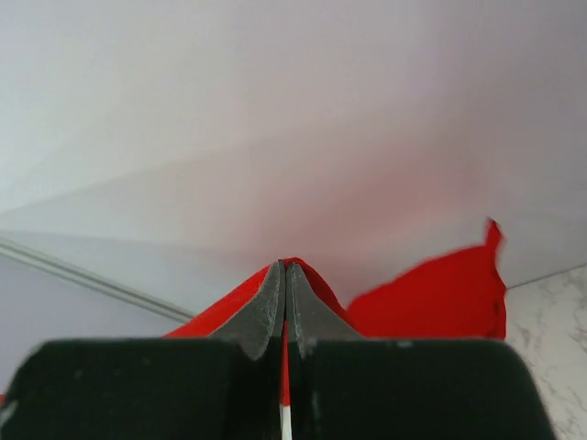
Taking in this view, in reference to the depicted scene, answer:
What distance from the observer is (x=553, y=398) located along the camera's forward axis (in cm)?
49.0

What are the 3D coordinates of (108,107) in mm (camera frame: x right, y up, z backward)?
(-230, 142, -447)

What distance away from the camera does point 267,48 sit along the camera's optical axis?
0.35 meters

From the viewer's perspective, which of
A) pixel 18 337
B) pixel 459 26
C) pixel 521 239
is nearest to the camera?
pixel 459 26

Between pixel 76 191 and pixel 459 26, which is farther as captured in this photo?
pixel 76 191

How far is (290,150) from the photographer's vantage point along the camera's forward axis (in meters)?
0.45

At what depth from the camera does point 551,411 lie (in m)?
0.48

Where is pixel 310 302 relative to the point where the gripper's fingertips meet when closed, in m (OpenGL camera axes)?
(0.007, -0.002, 0.051)

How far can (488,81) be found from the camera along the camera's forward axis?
1.101ft

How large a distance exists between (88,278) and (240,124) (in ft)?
2.21

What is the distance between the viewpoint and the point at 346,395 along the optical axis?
31 mm

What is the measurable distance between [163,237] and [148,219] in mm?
58

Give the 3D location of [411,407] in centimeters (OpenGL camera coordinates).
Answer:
(1.0, -1.6, -3.0)

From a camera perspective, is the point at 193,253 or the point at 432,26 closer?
the point at 432,26

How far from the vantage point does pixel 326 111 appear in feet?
1.29

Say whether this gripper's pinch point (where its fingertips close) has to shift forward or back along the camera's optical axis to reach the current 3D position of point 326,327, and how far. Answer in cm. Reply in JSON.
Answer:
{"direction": "back", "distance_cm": 6.8}

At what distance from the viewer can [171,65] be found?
0.38 metres

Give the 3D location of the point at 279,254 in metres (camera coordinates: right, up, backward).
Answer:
(-0.023, -0.061, -0.658)

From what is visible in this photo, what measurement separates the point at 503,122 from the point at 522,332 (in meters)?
0.37

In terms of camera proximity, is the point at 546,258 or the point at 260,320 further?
the point at 546,258

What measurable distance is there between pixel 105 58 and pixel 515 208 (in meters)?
0.53

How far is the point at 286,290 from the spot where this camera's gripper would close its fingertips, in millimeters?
38

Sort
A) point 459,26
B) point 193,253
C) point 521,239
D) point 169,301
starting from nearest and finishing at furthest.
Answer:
1. point 459,26
2. point 521,239
3. point 193,253
4. point 169,301

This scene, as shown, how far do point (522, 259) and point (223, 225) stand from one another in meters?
0.48

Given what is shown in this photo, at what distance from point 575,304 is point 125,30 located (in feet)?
2.24

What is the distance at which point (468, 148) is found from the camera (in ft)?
1.32

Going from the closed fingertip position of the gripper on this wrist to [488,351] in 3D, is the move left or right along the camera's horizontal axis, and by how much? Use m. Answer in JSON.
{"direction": "right", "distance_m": 0.020}
